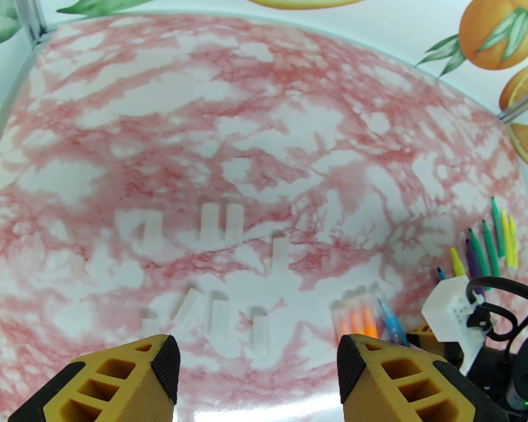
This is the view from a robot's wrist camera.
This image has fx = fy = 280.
(1) Is the purple marker @ 470,254 left or right of the robot hand?
Solution: right
(2) how far r the fingers from the yellow pen @ 459,270
Report lengths in cm. Round it.
Solution: 36 cm
(3) Along the approach direction, how far must the gripper still advance to reach the purple marker @ 470,254? Report lengths in cm. Round it.
Solution: 18 cm
